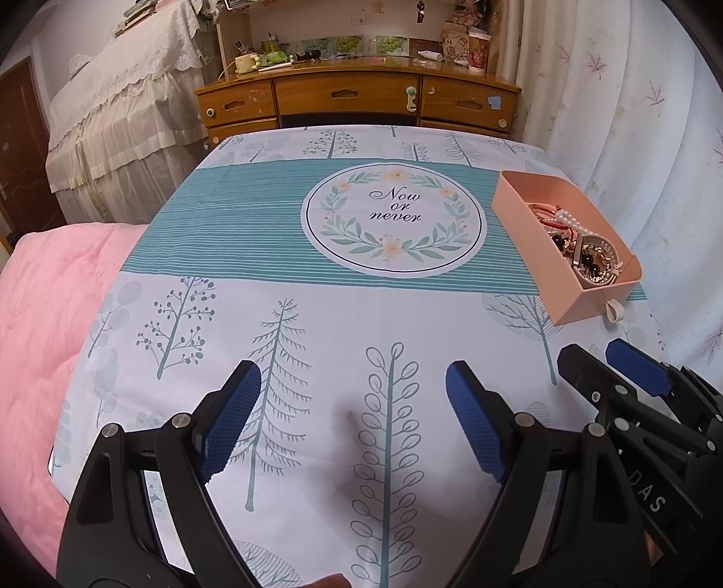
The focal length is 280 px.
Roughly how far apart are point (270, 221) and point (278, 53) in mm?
1480

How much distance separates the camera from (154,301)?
0.254 metres

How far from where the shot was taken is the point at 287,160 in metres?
0.423

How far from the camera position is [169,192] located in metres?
1.168

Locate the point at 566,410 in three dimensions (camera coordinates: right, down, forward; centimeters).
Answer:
(17.9, 10.5, 16.5)

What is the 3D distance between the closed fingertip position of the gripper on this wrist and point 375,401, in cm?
7.8

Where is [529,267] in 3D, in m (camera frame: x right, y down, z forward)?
(0.185, -0.020, 0.251)

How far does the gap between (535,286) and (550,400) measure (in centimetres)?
11.9

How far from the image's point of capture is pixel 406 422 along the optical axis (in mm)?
179

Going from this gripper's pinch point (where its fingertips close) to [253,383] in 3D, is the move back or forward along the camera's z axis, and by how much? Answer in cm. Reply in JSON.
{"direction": "back", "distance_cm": 2.5}

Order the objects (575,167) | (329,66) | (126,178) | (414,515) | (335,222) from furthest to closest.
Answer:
1. (126,178)
2. (329,66)
3. (575,167)
4. (335,222)
5. (414,515)

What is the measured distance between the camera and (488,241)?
28.3 centimetres

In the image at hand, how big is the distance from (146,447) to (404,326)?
20.0 centimetres

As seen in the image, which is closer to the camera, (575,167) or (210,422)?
(210,422)

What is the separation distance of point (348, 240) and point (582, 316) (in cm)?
26.3

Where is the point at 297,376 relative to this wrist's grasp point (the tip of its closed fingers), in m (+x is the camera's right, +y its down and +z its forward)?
(-0.043, 0.035, 0.074)

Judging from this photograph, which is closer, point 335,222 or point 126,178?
point 335,222

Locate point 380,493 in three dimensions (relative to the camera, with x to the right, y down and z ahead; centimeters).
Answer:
(1.8, 13.9, 14.8)

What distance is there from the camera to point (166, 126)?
35.44 inches

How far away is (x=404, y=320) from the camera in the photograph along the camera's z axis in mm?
230

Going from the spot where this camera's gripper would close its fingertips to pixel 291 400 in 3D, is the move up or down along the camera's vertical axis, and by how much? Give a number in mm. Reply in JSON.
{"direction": "down", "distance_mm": 51}

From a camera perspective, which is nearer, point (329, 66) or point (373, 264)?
point (373, 264)

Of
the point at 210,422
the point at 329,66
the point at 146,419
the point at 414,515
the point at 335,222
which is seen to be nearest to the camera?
the point at 210,422

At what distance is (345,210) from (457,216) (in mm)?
136

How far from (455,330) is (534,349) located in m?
0.078

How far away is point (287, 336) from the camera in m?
0.226

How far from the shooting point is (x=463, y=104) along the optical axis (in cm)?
81.8
